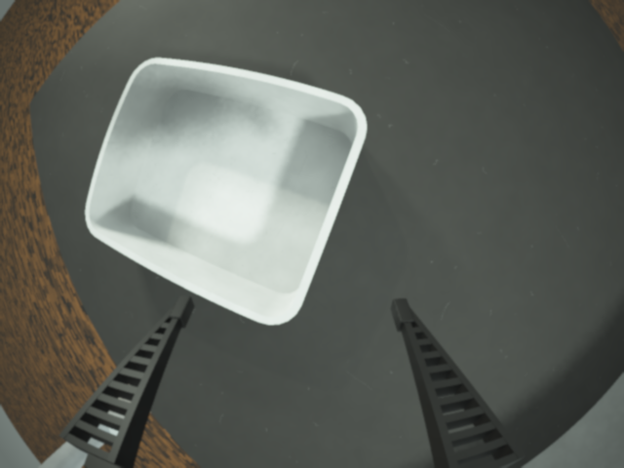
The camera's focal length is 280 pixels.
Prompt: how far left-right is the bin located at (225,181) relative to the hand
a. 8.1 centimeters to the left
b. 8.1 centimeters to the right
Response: a

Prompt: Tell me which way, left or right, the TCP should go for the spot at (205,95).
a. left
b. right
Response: a

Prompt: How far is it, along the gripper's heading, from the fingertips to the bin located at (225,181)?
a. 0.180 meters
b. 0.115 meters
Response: a

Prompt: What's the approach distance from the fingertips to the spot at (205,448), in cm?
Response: 2.1 centimeters

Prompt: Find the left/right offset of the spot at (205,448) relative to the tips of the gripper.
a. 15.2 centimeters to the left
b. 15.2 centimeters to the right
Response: a

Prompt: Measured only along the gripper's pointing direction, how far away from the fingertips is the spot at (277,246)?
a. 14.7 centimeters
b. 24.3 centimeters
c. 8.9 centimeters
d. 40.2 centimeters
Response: a

